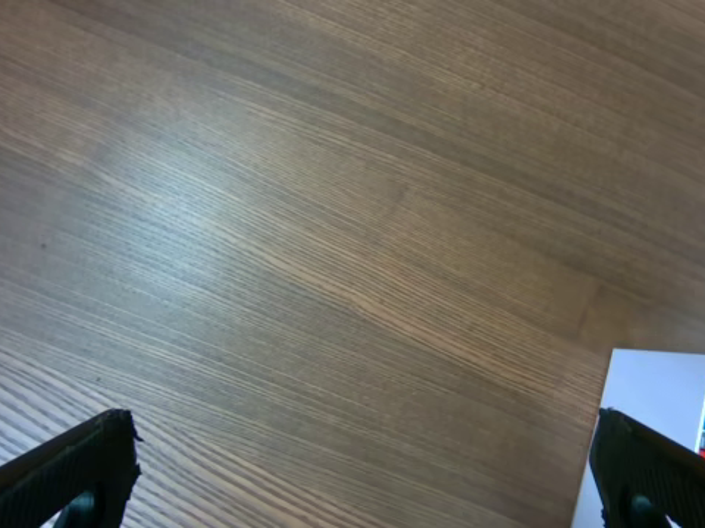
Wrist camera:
Question: Give the depth of the point at (557, 398) relative to the camera. Reply in plain English.
Answer: Close to 337 mm.

Question: What distance is there between the point at (494, 211) and the point at (37, 33)? Reply in plain English.
Answer: I get 356 mm.

Question: Between the point at (99, 365) and the point at (298, 21), which is further from where the shot was taken? Reply in plain English.
Answer: My answer is the point at (298, 21).

Question: how far the point at (99, 365) from the point at (394, 430)
Reply in plain English.
Answer: It's about 200 mm.

Question: depth of the point at (494, 211)
Reply in plain English.
Answer: Depth: 354 mm.

Question: Give me the depth of the point at (394, 430). Reply in plain English.
Answer: Around 325 mm.

Question: Give me the depth of the point at (37, 33). Reply in plain English.
Answer: Estimated at 346 mm.

